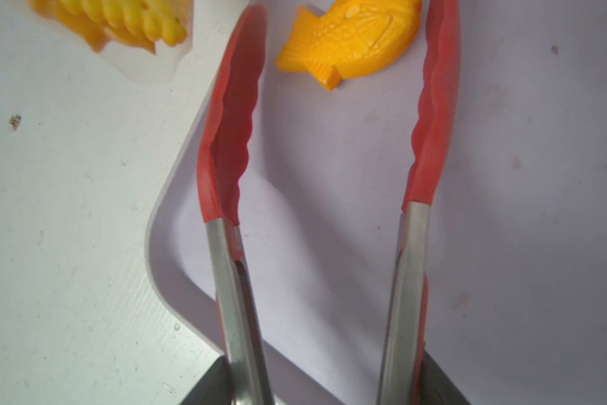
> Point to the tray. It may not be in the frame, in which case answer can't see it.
(530, 211)
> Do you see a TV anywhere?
No.
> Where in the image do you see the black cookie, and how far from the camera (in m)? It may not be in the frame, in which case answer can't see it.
can't see it
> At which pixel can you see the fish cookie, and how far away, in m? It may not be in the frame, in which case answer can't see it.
(353, 35), 0.119 m
